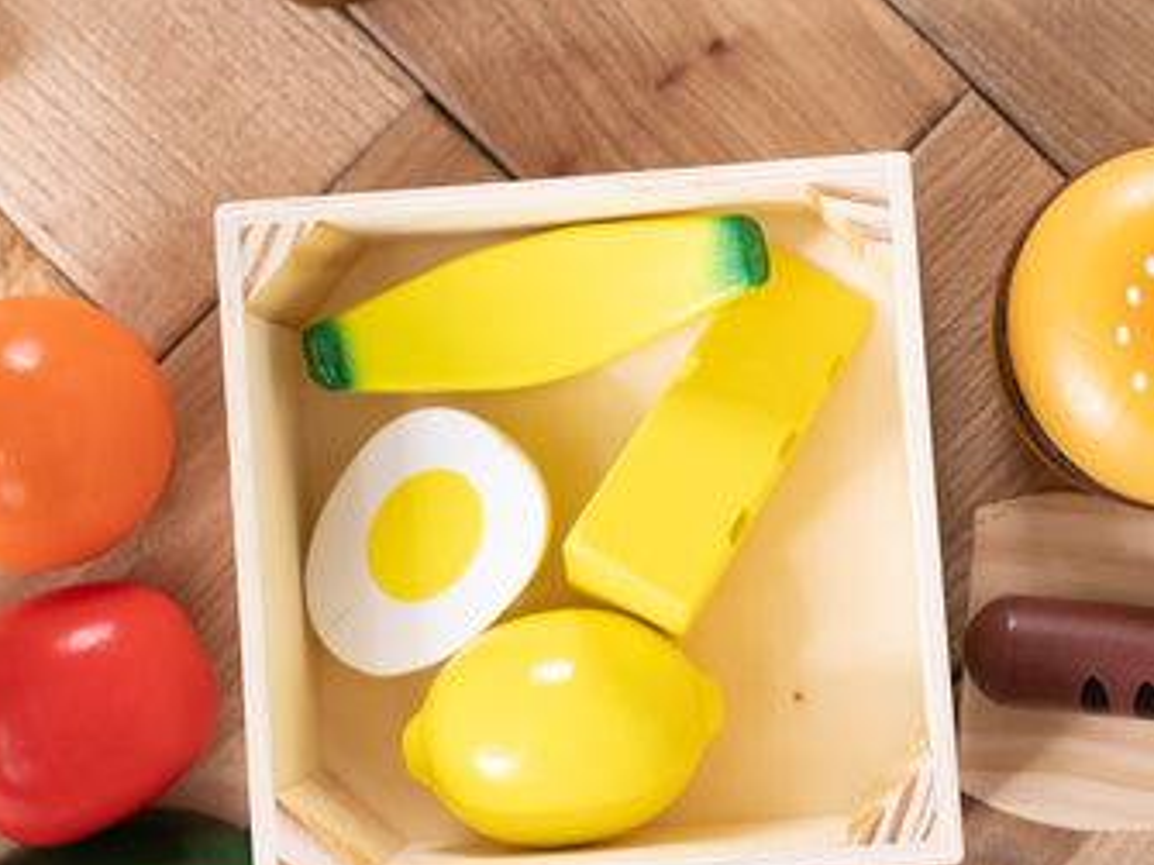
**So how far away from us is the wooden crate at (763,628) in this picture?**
I'd say 21.0 in.

